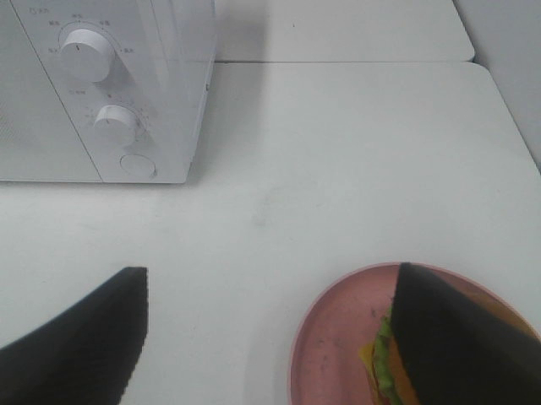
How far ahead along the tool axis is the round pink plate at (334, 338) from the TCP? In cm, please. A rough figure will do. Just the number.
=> 19
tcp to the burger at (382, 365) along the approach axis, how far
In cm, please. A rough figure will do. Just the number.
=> 13
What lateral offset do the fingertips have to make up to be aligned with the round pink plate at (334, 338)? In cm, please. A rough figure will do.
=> right by 6
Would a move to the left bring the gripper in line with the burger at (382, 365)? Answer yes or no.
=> No.
